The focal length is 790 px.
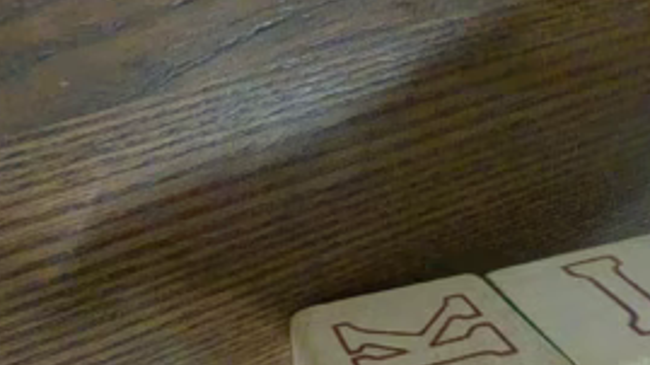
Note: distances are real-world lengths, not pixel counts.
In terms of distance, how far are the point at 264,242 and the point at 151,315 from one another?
18 millimetres

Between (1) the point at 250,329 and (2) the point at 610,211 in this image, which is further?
(2) the point at 610,211

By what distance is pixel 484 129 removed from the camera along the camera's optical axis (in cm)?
12.3

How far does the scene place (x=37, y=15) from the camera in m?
0.088

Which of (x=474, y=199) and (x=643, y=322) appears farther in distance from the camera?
(x=474, y=199)

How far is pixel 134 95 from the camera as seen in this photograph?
0.313ft

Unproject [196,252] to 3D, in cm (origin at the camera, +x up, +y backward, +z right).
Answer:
(-0.9, -10.5, -1.7)

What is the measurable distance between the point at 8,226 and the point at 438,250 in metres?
0.065

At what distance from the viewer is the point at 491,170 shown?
0.126 meters

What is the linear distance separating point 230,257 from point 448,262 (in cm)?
3.8

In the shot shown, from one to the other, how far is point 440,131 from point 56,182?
0.056m

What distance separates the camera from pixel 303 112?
10.7 cm

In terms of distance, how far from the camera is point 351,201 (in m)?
0.115

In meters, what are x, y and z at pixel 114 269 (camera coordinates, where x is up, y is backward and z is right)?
(-0.011, -0.100, -0.027)

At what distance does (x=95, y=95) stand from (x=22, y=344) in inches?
1.28

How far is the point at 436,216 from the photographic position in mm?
123

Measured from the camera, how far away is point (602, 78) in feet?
0.434

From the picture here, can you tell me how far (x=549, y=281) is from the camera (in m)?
0.116

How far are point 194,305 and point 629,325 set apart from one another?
5.8 centimetres

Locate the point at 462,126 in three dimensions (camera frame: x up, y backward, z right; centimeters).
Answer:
(0.8, -12.1, 2.1)

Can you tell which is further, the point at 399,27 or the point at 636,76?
the point at 636,76
